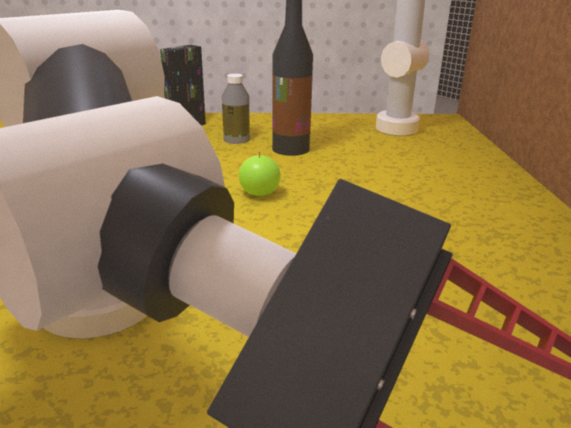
The photo places the bottle at (x=235, y=111) at a depth of 102 centimeters.
From the camera's viewpoint, the closer of the spot at pixel (x=103, y=323) and the box at (x=185, y=78) is the spot at pixel (x=103, y=323).
Depth comparison of the spot at pixel (x=491, y=209) and the spot at pixel (x=236, y=104): the farther is the spot at pixel (x=236, y=104).
When the spot at pixel (x=98, y=309) and the spot at pixel (x=68, y=183) are compared by distance to the camera, the closer is the spot at pixel (x=68, y=183).
Of the spot at pixel (x=217, y=379) and the spot at pixel (x=297, y=83), the one with the larger depth is the spot at pixel (x=297, y=83).
